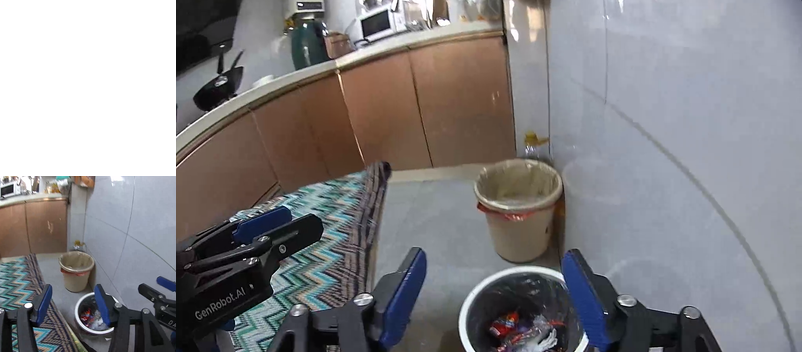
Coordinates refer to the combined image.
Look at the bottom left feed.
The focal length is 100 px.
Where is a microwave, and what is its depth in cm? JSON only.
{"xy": [7, 189], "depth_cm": 99.2}
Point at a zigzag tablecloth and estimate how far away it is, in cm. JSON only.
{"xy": [7, 280], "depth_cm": 29.9}
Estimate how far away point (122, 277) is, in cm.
45.2
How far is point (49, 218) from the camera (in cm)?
98.6
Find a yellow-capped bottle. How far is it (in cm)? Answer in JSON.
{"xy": [78, 244], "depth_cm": 91.4}
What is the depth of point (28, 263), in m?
0.376
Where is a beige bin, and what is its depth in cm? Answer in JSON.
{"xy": [76, 271], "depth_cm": 66.8}
